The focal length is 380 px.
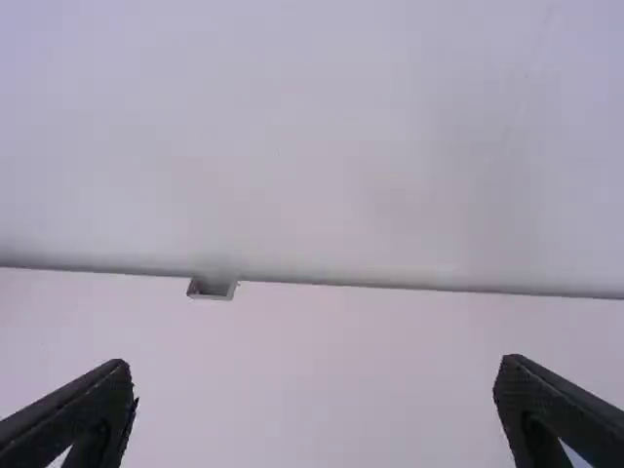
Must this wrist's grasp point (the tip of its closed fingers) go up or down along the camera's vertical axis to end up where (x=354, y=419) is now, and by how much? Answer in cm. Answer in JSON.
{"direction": "down", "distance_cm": 15.3}

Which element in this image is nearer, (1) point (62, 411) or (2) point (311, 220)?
(1) point (62, 411)

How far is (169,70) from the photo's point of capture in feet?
1.08

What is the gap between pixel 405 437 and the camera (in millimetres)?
380

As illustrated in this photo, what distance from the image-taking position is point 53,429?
0.221ft

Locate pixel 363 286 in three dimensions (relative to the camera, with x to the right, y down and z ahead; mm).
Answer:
(68, 65, 524)

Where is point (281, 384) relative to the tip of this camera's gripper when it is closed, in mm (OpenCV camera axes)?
(-36, 127, 329)

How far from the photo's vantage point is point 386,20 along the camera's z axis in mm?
280

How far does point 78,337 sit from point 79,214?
6.18 inches

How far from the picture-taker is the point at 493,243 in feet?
1.43

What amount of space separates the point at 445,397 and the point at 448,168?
238 mm

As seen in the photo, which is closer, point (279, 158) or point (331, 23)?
point (331, 23)

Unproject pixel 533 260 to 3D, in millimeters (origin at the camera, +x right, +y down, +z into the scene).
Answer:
(260, 26, 448)

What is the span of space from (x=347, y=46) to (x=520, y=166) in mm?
196

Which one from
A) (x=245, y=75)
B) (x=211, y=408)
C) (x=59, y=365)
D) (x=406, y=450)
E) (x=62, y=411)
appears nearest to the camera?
(x=62, y=411)

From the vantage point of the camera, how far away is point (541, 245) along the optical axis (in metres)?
0.43

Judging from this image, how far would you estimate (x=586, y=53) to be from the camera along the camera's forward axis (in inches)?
11.04

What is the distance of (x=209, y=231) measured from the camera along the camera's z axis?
0.48m

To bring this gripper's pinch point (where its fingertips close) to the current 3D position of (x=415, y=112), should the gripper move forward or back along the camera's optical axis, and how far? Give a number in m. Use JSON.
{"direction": "forward", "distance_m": 0.236}

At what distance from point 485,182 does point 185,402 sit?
1.285ft

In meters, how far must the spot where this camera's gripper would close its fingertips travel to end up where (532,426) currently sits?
0.05

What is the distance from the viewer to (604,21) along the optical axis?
0.26 metres

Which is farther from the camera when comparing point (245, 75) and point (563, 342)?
point (563, 342)

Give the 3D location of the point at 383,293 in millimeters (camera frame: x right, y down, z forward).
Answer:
(90, 71, 488)

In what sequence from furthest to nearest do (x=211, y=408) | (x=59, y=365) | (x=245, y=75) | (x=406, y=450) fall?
(x=59, y=365) > (x=211, y=408) > (x=406, y=450) > (x=245, y=75)

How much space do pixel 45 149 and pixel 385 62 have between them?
371mm

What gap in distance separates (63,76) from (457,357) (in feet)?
1.60
